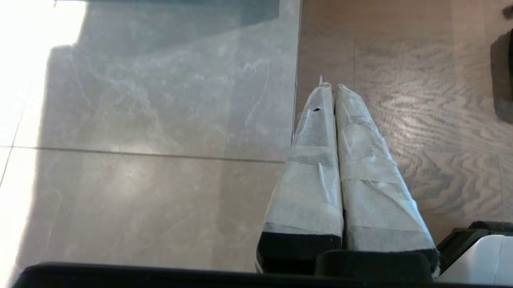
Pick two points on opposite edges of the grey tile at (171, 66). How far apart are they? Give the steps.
Real size ~ 58.3 cm
Endpoints: (48, 59), (295, 73)
Apparent size = sqrt((295 - 48)**2 + (73 - 59)**2) = 247 px
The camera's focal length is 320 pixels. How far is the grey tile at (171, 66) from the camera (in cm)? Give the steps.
Depth = focal length * real size / apparent size = 320 * 58.3 / 247 = 75.5 cm
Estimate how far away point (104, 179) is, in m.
0.675
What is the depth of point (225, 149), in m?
0.687
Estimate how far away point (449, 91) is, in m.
0.716
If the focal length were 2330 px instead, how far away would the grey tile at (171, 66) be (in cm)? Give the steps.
Depth = focal length * real size / apparent size = 2330 * 58.3 / 247 = 550.0 cm
